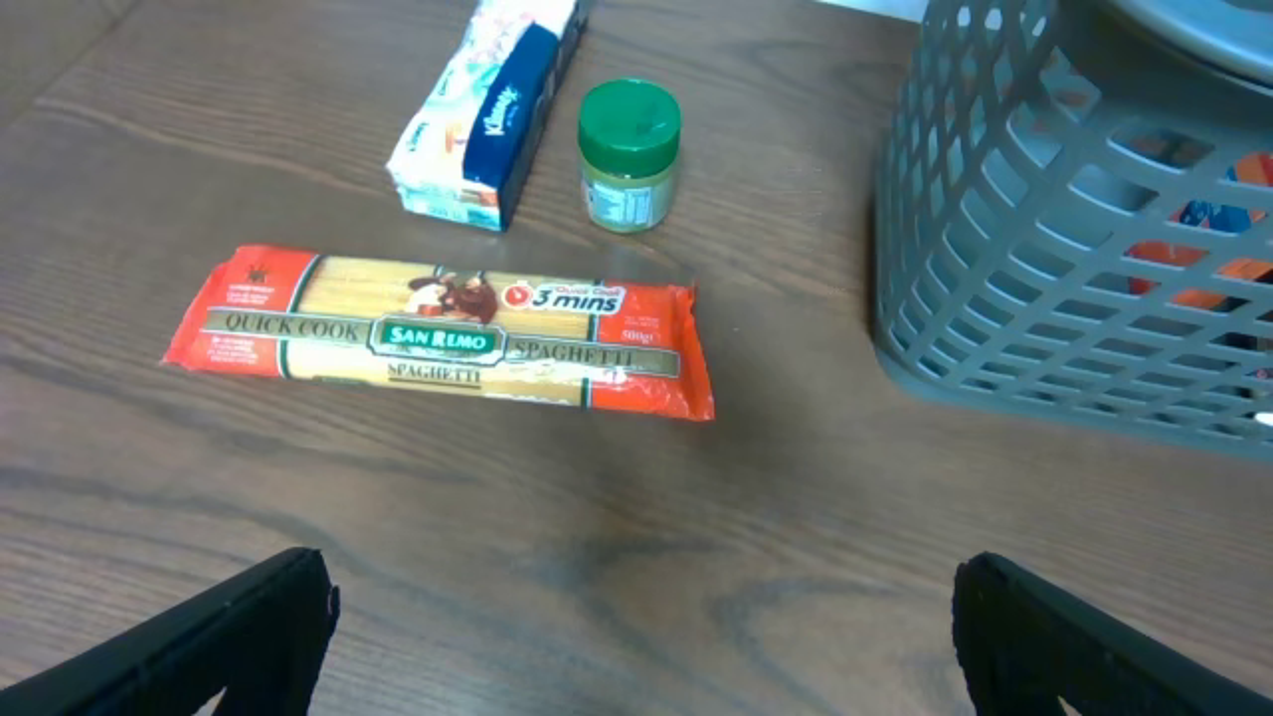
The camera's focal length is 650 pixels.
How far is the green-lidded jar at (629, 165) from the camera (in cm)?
42.1
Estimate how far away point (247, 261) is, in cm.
40.1
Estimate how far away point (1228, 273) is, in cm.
25.2
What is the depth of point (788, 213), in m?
0.485
